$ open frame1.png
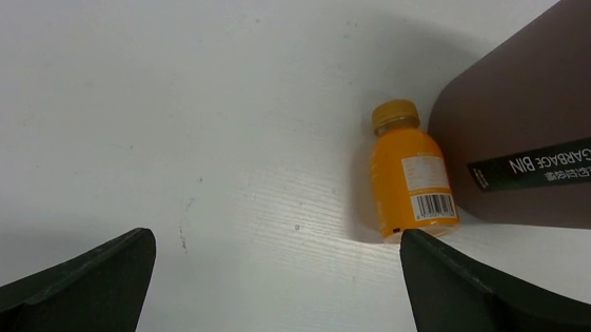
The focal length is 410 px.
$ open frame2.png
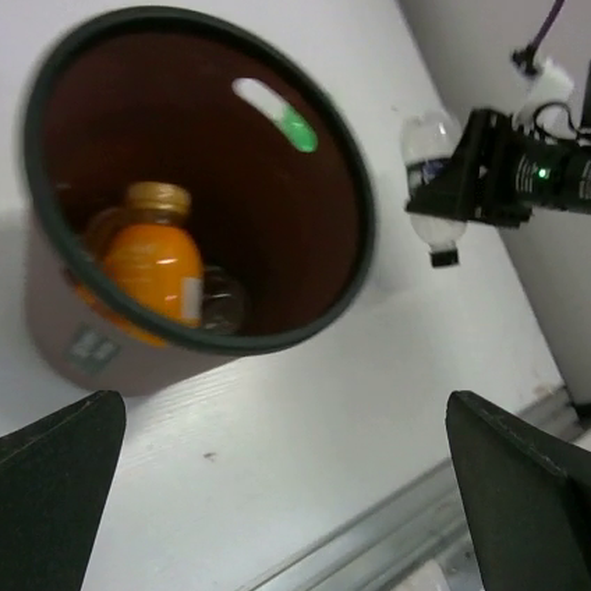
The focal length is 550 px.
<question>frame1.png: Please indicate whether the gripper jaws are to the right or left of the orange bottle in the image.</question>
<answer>left</answer>
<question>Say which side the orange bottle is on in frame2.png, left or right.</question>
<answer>left</answer>
